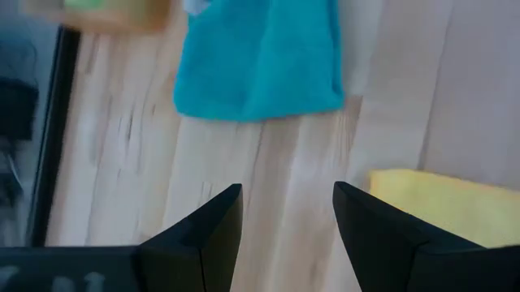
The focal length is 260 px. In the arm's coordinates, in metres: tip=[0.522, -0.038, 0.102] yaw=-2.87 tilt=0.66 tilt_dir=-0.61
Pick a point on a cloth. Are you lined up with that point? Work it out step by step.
Cloth: at (470, 208)
Spot straight below the gripper: (336, 191)
Offset right in the image ≈ 0.081 m
Offset up in the image ≈ -0.011 m
Image right, in the arm's axes = (cos(yaw), sin(yaw)) = (cos(-2.87), sin(-2.87)) = (-0.963, -0.268)
Image up, in the arm's axes = (-sin(yaw), cos(yaw)) = (0.268, -0.963)
Move = offset right · image right + offset up · image up = 0.081 · (-0.963, -0.268) + (-0.011) · (0.268, -0.963) = (-0.081, -0.011) m
New position = tip + move = (0.522, -0.038) + (-0.081, -0.011) = (0.441, -0.049) m
Length of the move = √((-0.081)² + (-0.011)²) = 0.082 m
Lined up (within 0.02 m)? 0.082 ≥ 0.02, so no
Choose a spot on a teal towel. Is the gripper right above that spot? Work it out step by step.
Teal towel: at (258, 73)
Spot straight below the gripper: (336, 191)
Offset right in the image ≈ -0.054 m
Offset up in the image ≈ 0.097 m
Image right, in the arm's axes = (cos(yaw), sin(yaw)) = (cos(-2.87), sin(-2.87)) = (-0.963, -0.268)
Image up, in the arm's axes = (-sin(yaw), cos(yaw)) = (0.268, -0.963)
Move = offset right · image right + offset up · image up = -0.054 · (-0.963, -0.268) + 0.097 · (0.268, -0.963) = (0.078, -0.079) m
New position = tip + move = (0.522, -0.038) + (0.078, -0.079) = (0.600, -0.117) m
Length of the move = √(0.078² + (-0.079)²) = 0.111 m
Lined up (within 0.02 m)? 0.111 ≥ 0.02, so no
